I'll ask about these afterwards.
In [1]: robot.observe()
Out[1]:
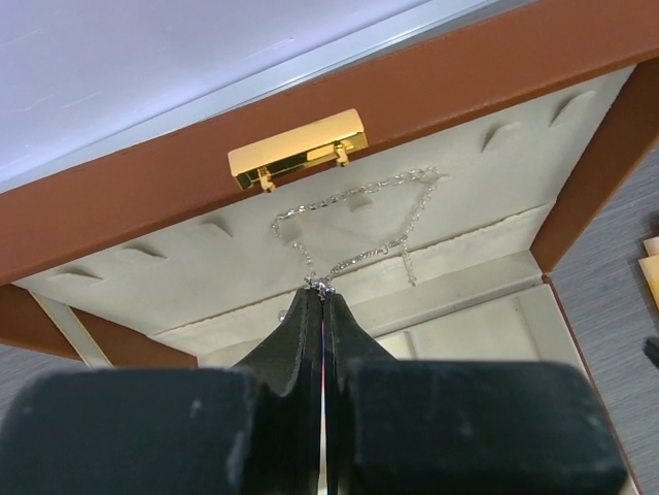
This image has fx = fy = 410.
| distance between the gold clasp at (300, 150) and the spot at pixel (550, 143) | 0.109 meters |
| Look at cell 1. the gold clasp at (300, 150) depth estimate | 0.093 meters |
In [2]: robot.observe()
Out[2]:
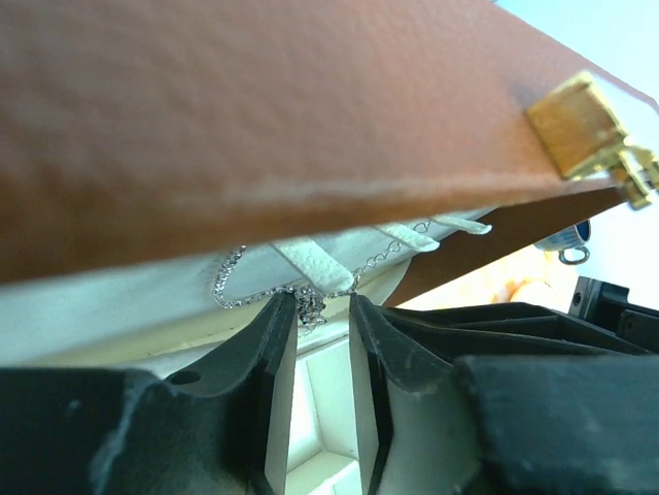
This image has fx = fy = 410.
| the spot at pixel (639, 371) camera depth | 0.034 meters |
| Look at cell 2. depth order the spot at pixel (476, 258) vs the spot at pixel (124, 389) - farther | the spot at pixel (476, 258) |
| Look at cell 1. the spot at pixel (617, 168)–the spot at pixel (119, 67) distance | 0.331 meters |
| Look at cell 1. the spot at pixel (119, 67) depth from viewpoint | 0.308 meters |
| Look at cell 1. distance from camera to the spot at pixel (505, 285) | 0.243 meters |
